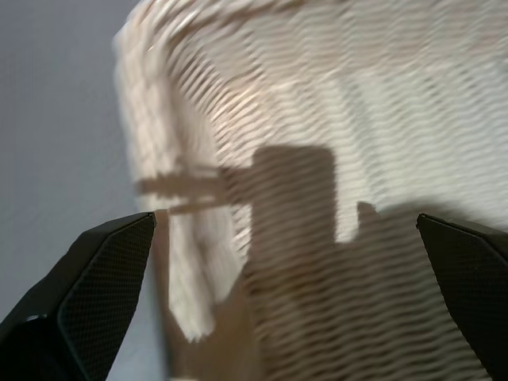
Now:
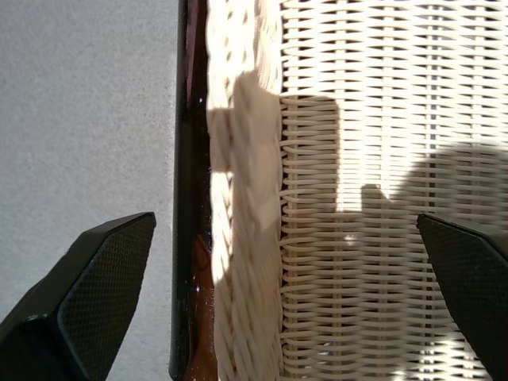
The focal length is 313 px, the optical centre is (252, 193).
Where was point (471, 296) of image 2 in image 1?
on the gripper
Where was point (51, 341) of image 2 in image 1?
on the gripper
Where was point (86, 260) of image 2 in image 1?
on the gripper
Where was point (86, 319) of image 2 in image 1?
on the gripper
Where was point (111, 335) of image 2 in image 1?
on the gripper
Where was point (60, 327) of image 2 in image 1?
on the gripper
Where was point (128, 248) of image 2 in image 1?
on the gripper
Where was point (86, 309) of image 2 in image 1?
on the gripper
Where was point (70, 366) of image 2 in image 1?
on the gripper
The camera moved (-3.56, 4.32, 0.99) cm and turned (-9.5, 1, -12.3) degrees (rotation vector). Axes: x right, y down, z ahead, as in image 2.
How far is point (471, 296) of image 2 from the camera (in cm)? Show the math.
Match in image 1: it moves with the camera, so can't triangulate
Depth by eye: about 8.0 cm
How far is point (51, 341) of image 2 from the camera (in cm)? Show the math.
Match in image 1: it moves with the camera, so can't triangulate
Depth by eye: about 6.2 cm
